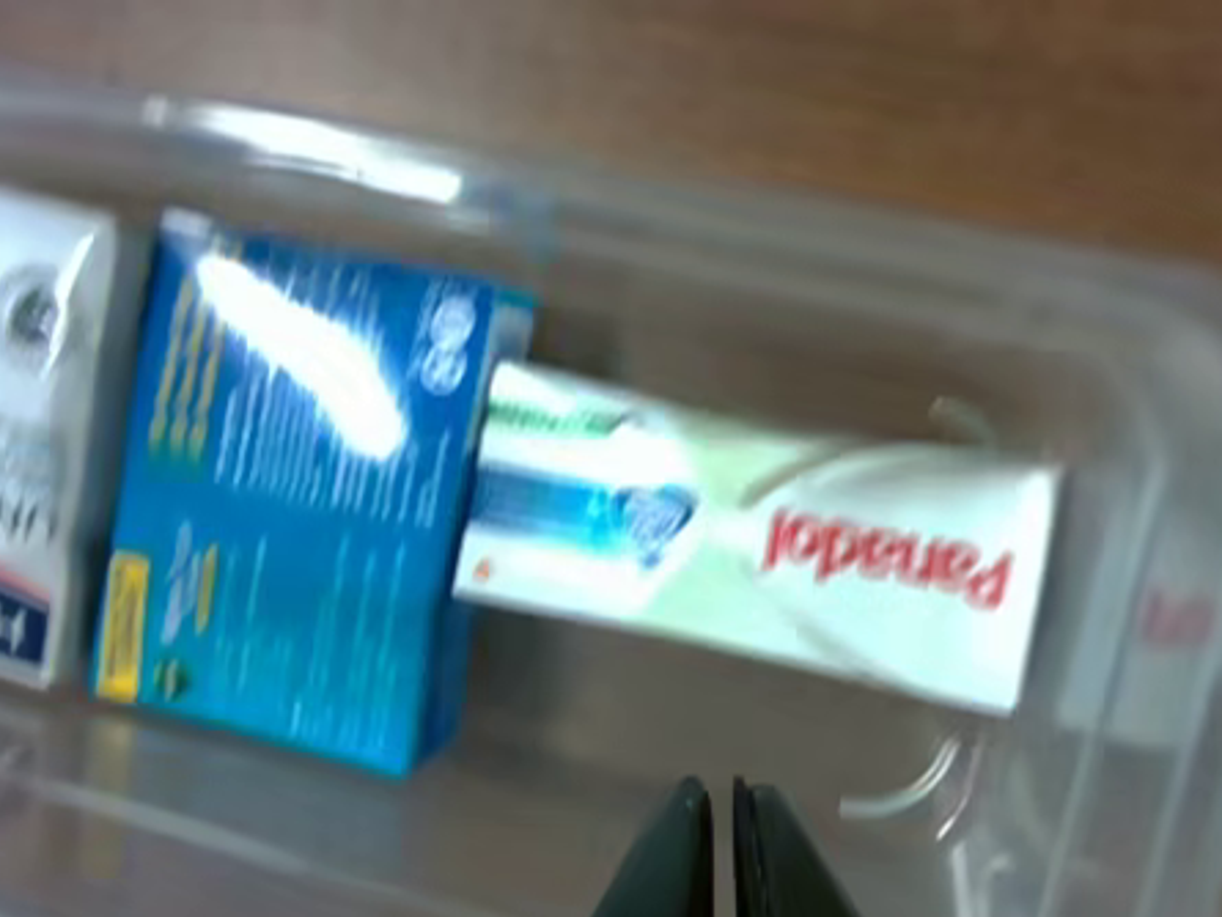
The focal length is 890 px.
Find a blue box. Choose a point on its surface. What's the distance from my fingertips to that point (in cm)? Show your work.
Where the fingertips would meet: pixel (741, 818), depth ≈ 9.5 cm
Blue box: pixel (322, 347), depth ≈ 18.8 cm
Forward = object depth − fingertip depth = 18.8 − 9.5 = 9.3 cm
Right of the fingertips ≈ -8.9 cm
Down from the fingertips ≈ -6.5 cm
Straight-line distance = √(forward² + right² + down²) = √(9.3² + (-8.9)² + (-6.5)²) = 14.4 cm
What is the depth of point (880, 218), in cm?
20.7
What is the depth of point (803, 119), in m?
0.208
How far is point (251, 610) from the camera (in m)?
0.194
